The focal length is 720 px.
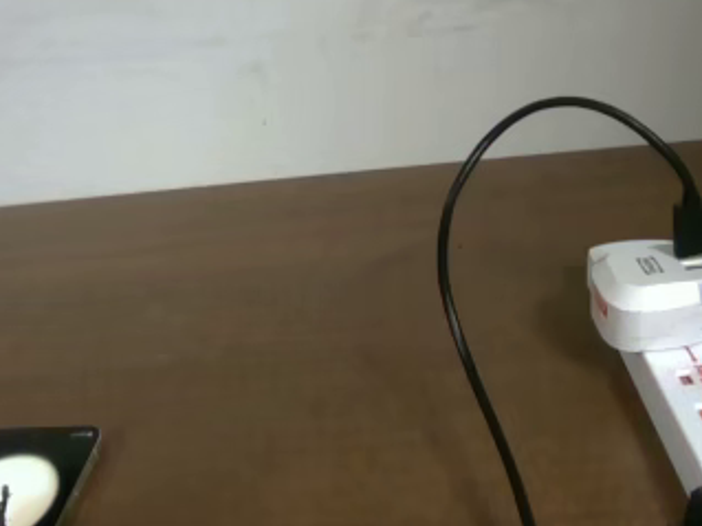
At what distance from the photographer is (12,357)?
438 millimetres

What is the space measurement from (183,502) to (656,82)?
0.487 m

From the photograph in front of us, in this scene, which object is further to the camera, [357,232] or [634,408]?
[357,232]

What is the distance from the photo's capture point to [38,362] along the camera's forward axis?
432 millimetres

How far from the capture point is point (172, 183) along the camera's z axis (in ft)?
2.079

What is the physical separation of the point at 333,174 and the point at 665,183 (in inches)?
10.58

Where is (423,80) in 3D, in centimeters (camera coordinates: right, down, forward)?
(5.9, -15.0, 58.6)

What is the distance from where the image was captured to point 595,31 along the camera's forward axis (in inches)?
22.20

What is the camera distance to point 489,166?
60.5cm

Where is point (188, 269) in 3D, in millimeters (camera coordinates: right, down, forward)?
(-117, 5, 510)

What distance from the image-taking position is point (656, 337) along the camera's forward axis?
0.334 m

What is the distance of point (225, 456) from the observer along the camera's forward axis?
13.67 inches

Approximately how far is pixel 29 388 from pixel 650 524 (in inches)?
13.01

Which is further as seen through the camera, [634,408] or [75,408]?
[75,408]

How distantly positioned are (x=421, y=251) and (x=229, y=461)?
0.699 ft

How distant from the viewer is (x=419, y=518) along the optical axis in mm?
304

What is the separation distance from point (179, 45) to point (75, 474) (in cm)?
36.3

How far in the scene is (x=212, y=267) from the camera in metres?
0.510

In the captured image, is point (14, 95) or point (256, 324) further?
point (14, 95)

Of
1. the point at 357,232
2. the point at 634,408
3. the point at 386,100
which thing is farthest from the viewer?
the point at 386,100

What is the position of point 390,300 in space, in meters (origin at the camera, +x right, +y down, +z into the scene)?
(0.025, 0.023, 0.449)

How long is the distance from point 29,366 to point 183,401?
0.114m

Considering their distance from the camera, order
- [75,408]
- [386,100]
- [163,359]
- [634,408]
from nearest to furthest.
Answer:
[634,408] → [75,408] → [163,359] → [386,100]
